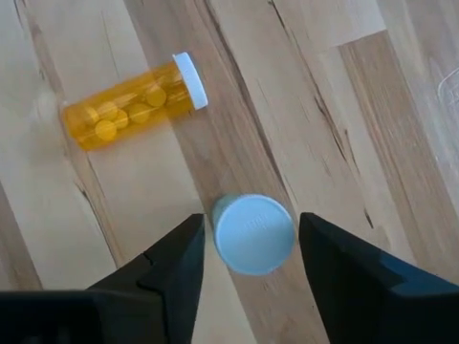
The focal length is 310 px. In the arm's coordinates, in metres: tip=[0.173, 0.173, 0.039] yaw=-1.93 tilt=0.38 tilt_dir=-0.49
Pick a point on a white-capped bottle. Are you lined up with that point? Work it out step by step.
White-capped bottle: at (251, 232)
Going straight down, the gripper lands at: (257, 224)
Error right in the picture ~ -0.003 m
Error up in the picture ~ -0.001 m
Picture right, in the arm's axes = (cos(yaw), sin(yaw)) = (cos(-1.93), sin(-1.93)) = (-0.352, -0.936)
Picture up, in the arm's axes = (-sin(yaw), cos(yaw)) = (0.936, -0.352)
Move = error right * picture right + error up * picture up = -0.003 * (-0.352, -0.936) + (-0.001) * (0.936, -0.352) = (0.000, 0.003) m
Target = tip + move = (0.173, 0.173) + (0.000, 0.003) = (0.173, 0.176) m
Length of the move = sqrt(0.000**2 + 0.003**2) = 0.003 m
Lined up (within 0.02 m)? 0.003 < 0.02, so yes
